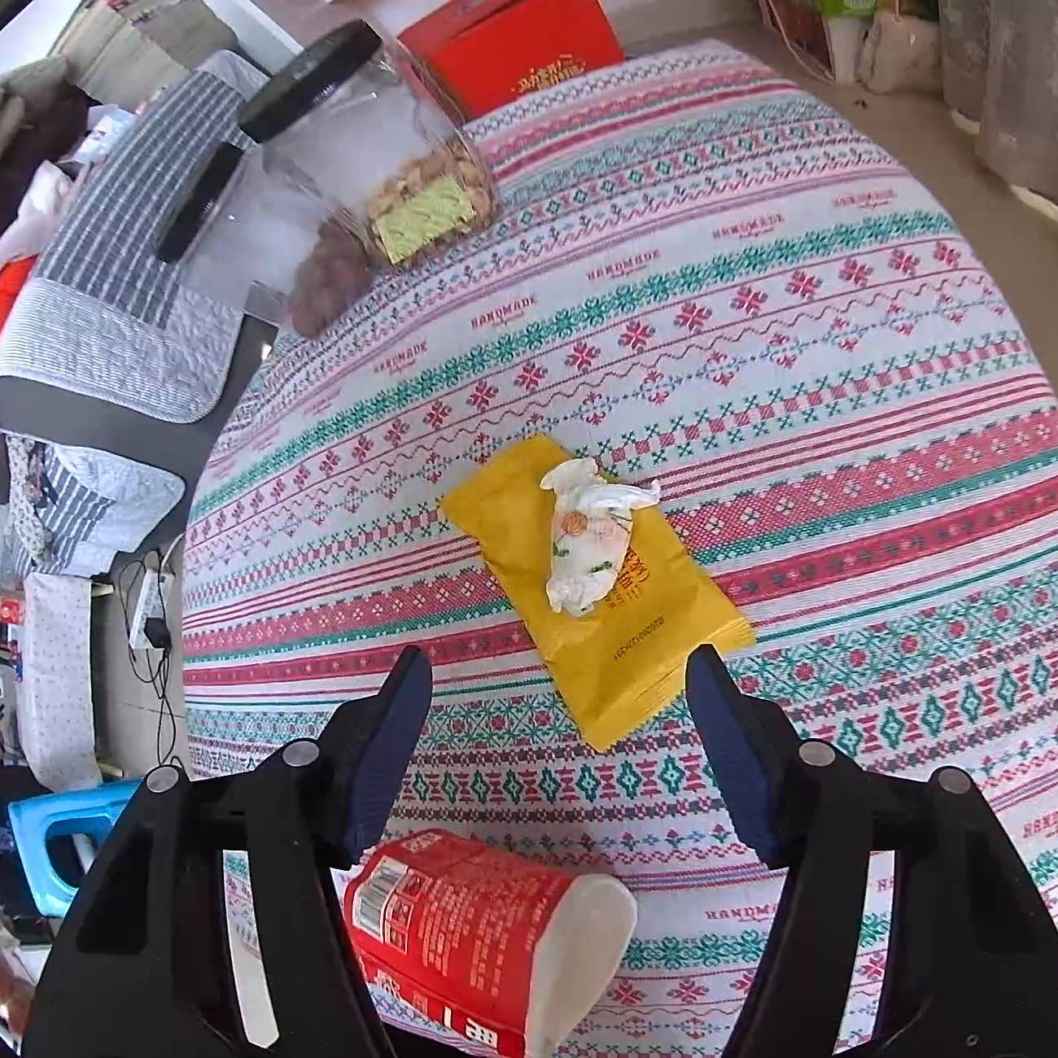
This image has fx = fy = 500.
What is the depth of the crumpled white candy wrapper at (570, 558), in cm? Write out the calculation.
Actual size ≈ 5.2 cm
Opposite edges: (550, 606), (604, 479)
Apparent size = √((604 − 550)² + (606 − 479)²) = 138 px
Depth = focal length × actual size / apparent size = 500 × 5.2 / 138 = 18.8 cm
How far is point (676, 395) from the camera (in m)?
0.208
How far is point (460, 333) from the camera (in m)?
0.267
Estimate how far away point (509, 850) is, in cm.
19.5
